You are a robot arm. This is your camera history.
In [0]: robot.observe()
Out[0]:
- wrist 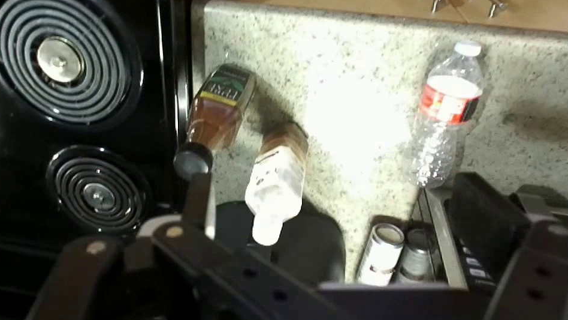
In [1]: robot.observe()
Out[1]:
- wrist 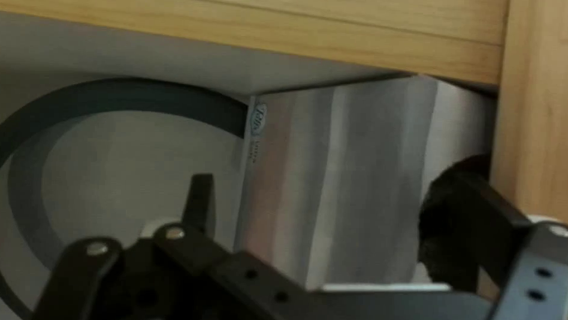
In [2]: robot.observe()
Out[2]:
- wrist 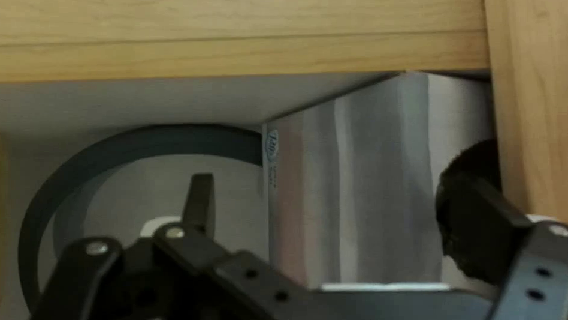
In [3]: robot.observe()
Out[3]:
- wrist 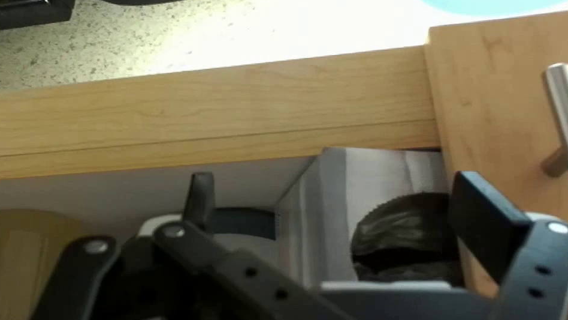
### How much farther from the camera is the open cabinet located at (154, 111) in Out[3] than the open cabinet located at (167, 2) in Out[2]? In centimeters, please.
9.2

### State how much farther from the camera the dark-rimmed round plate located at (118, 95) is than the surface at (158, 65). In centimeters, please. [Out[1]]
3.9

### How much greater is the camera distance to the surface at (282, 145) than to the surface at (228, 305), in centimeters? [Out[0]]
51.8

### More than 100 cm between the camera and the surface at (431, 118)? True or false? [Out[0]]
false

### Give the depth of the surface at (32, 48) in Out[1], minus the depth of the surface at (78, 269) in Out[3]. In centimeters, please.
11.8

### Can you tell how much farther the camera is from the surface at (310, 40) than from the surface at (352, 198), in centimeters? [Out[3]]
39.6

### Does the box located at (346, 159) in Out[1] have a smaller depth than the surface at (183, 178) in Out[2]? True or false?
true

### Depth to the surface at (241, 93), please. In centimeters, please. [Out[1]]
27.0

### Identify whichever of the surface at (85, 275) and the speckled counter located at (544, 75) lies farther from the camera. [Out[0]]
speckled counter located at (544, 75)

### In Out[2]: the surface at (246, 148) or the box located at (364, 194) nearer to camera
box located at (364, 194)

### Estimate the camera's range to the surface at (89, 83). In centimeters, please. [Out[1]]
25.8

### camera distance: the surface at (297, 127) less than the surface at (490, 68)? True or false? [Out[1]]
false

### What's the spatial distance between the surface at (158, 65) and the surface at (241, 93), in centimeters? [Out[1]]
6.3

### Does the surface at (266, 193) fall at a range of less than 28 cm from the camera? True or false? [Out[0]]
false

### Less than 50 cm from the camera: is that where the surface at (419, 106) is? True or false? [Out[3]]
true

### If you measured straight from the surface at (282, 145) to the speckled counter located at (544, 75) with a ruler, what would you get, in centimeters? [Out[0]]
34.5

